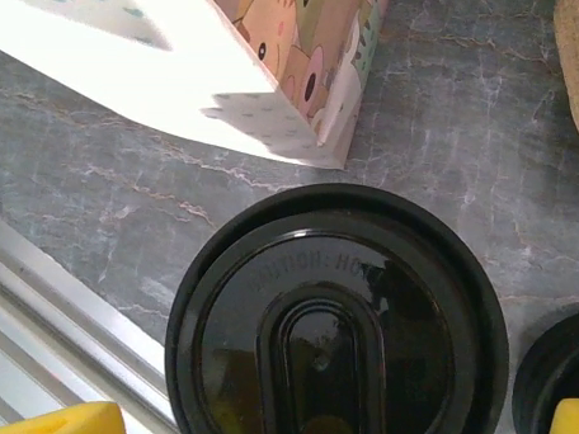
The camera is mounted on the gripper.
What depth does the camera see the spot at pixel (83, 326) at? Roughly is fine. Reply in plain English.

Approximately 27 cm.

Report the depth value at the spot at pixel (252, 175). Roughly is fine. Reply in plain English.

Estimated at 26 cm.

Estimate the camera's range to the spot at pixel (268, 333). Roughly is fine. Reply in plain English.

Maybe 12 cm.

Distance, the spot at pixel (375, 164) to the spot at pixel (83, 326)? Roughly is fine. Reply in plain English.

Approximately 18 cm.

what's the real distance the spot at pixel (333, 303) to the spot at pixel (252, 175)
Roughly is fine. Reply in plain English.

Straight line: 15 cm.

Who is nearer to the camera, the spot at pixel (375, 164) or the spot at pixel (333, 303)? Reply in plain English.

The spot at pixel (333, 303) is closer to the camera.

